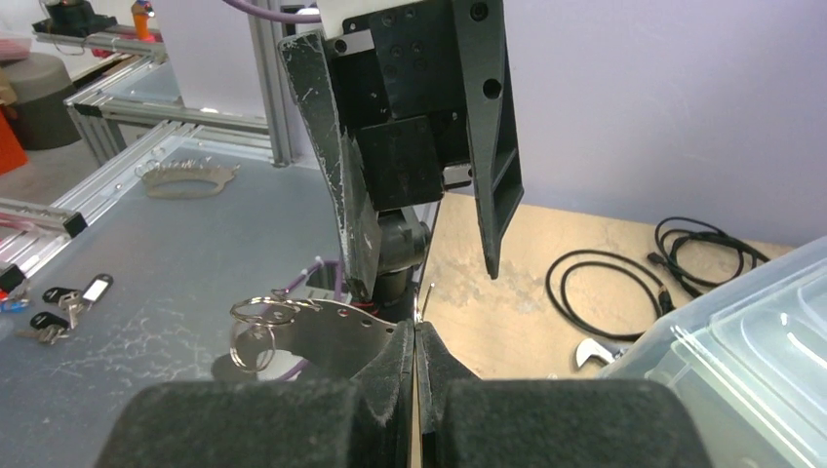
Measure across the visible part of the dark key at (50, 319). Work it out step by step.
True size ≈ 4.1 cm
Opposite edges: (30, 320), (64, 319)
Size in pixels = √((64 − 30)² + (320 − 319)²) = 34 px
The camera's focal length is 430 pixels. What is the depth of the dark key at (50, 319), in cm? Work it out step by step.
Depth = focal length × true size ÷ size in pixels = 430 × 4.1 ÷ 34 = 51.9 cm
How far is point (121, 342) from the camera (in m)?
0.49
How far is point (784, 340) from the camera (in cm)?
29.6
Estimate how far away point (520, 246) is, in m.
0.67
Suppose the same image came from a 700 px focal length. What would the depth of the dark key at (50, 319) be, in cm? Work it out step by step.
Depth = focal length × true size ÷ size in pixels = 700 × 4.1 ÷ 34 = 84.4 cm
